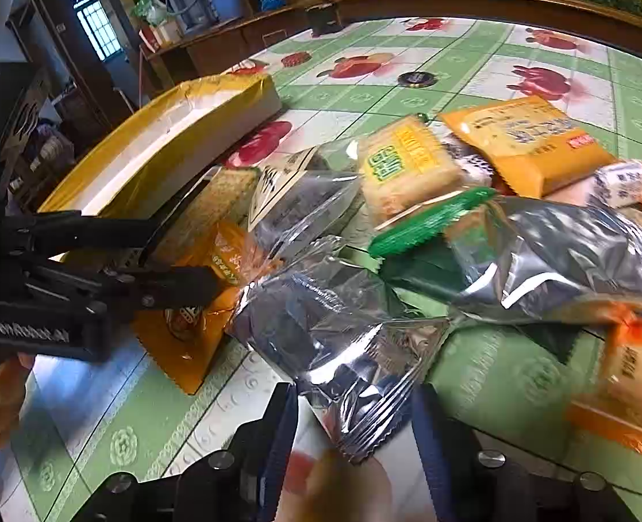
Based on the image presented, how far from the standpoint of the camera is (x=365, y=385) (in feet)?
0.384

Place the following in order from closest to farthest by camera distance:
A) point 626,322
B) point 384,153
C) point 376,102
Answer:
point 626,322
point 384,153
point 376,102

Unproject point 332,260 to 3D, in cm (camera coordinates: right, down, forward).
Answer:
(0.4, 0.0, 13.8)

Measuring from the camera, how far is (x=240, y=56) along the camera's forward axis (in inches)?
53.54

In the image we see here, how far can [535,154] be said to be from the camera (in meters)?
0.158

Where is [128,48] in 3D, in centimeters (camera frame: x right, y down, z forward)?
(-127.0, -141.8, 175.0)

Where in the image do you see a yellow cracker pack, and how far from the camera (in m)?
(406, 165), 0.167 m

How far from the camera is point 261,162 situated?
0.270 metres

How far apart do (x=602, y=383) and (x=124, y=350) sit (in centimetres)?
24.2

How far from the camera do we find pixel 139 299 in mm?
126

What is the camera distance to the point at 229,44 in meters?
1.326

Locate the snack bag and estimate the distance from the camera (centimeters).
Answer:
(335, 342), 12.3 centimeters

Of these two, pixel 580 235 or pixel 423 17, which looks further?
pixel 423 17

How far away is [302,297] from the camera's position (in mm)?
133

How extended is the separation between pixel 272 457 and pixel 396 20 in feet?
2.063

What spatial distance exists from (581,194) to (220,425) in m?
0.227

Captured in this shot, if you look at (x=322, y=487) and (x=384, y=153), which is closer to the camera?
(x=322, y=487)

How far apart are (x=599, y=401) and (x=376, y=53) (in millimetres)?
432

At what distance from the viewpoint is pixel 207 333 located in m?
0.158
